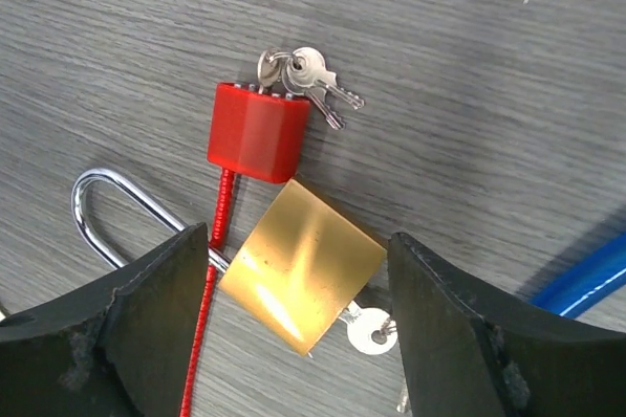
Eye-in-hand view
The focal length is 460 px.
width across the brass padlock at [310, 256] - 45 millimeters.
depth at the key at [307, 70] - 171 millimeters.
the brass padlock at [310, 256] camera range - 166 millimeters.
